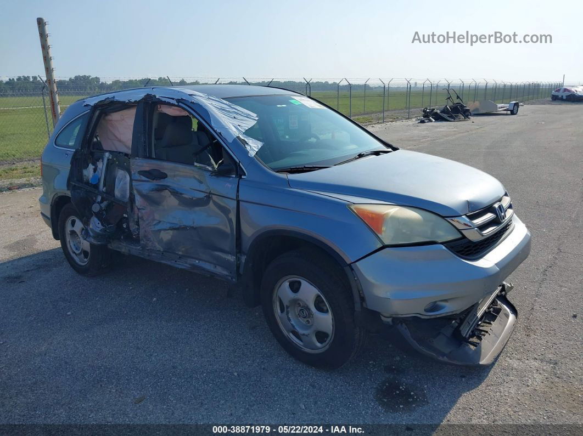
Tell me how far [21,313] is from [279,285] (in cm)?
264

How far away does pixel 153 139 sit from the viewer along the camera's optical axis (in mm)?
4348

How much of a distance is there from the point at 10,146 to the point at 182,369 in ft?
55.7

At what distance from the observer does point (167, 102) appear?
4.25 m

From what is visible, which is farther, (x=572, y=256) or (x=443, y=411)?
(x=572, y=256)

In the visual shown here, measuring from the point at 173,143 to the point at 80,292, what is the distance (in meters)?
1.96

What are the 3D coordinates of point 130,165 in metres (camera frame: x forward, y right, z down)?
(4.46, -1.46, -0.48)

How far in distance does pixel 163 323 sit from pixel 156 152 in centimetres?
148

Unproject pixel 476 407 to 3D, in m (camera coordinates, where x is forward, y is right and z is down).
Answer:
(3.00, 1.12, 1.16)

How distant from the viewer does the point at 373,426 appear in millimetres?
2877

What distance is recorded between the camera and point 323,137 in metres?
4.40

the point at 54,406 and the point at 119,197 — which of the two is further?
the point at 119,197

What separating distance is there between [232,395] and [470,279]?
1679mm

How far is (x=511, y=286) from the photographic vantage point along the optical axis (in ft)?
12.9

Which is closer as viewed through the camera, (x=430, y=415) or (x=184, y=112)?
(x=430, y=415)

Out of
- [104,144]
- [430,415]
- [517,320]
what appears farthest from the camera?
[104,144]

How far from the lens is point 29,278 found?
5348 millimetres

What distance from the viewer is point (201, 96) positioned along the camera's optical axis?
416cm

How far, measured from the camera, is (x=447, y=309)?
299cm

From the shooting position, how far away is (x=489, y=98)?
52281mm

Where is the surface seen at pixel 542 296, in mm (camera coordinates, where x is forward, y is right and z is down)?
(4422, 2245, 703)

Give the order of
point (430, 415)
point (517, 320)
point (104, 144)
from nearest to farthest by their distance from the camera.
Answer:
point (430, 415)
point (517, 320)
point (104, 144)

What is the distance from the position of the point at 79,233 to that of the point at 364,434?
3690 mm
